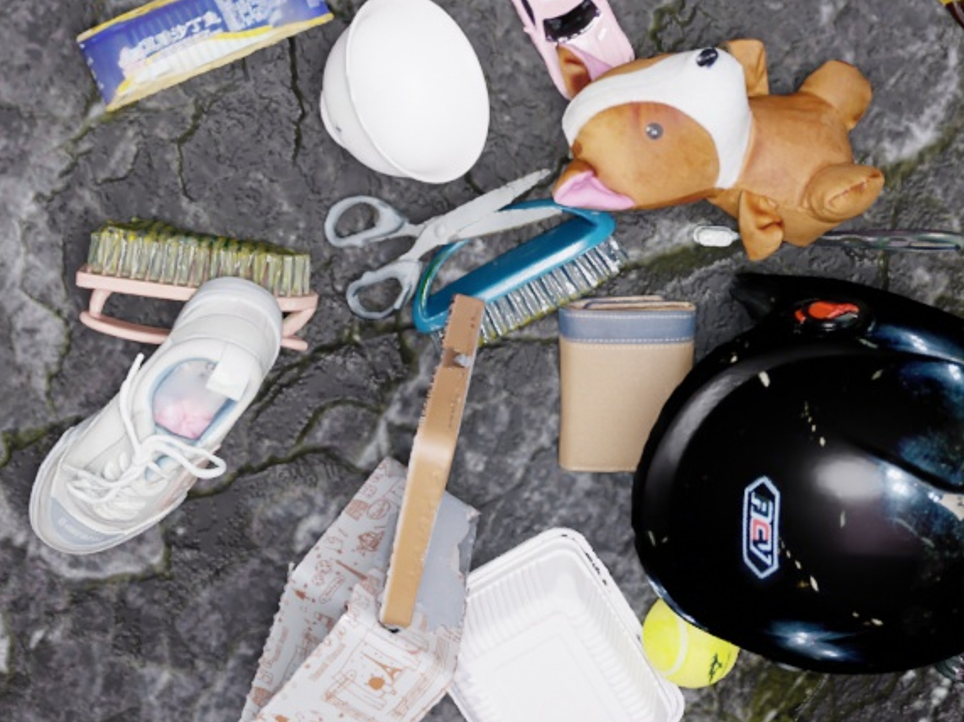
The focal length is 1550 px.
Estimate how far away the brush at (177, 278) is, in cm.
97.1
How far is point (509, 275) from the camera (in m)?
0.953
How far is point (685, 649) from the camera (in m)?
1.006
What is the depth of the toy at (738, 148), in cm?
92.5
